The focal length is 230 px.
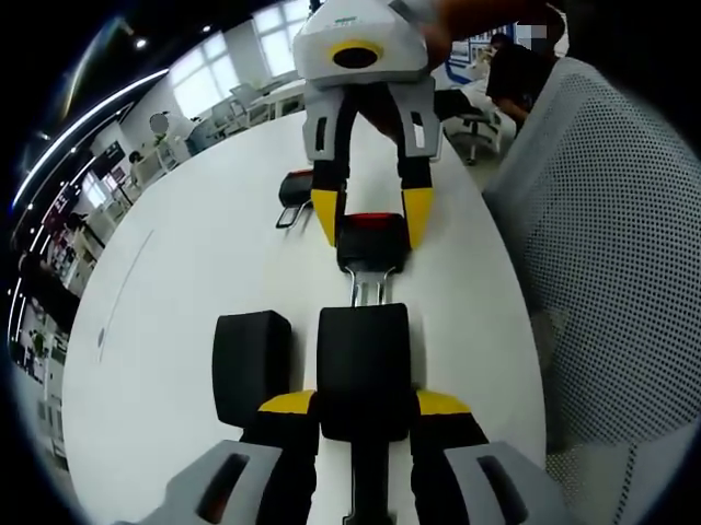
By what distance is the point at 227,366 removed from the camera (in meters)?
0.122

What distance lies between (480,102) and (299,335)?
1.739 m

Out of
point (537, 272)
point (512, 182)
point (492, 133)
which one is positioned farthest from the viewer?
point (492, 133)

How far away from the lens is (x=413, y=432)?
0.262 feet

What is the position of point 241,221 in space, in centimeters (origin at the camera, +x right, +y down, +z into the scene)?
(-14.2, -6.8, 24.6)

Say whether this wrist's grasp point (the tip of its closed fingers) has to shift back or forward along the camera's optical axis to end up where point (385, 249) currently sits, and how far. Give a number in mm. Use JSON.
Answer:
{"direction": "forward", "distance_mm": 51}

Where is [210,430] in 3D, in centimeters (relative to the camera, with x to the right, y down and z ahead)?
(-11.6, 11.7, 12.4)

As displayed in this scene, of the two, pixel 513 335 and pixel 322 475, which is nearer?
pixel 322 475

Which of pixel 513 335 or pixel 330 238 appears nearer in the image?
pixel 513 335

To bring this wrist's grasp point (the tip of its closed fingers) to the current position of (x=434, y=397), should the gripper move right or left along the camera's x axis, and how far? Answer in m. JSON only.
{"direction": "right", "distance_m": 0.029}

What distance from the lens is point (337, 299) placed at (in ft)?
0.558

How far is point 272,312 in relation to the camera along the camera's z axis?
140mm

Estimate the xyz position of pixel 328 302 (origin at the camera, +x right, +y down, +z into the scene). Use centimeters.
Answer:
(-2.5, 1.8, 17.0)

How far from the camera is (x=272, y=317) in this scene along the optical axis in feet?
0.453

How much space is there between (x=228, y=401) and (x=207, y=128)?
3.909 m

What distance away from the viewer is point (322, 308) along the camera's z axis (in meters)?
0.135

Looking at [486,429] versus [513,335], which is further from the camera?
[513,335]

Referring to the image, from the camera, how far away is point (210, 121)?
2348 mm

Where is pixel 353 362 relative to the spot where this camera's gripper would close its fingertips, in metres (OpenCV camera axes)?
(-0.008, -0.015, 0.001)

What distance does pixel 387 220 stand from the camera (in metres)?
0.176

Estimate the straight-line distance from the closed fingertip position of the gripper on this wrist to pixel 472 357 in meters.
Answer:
0.069

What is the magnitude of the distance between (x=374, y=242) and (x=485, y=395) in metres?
0.130

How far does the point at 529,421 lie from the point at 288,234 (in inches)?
9.87

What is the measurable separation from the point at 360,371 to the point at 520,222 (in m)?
0.193

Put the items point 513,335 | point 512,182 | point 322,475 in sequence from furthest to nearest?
point 512,182, point 513,335, point 322,475

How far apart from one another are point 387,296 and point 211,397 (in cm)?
16.0

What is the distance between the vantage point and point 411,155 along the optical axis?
149 millimetres
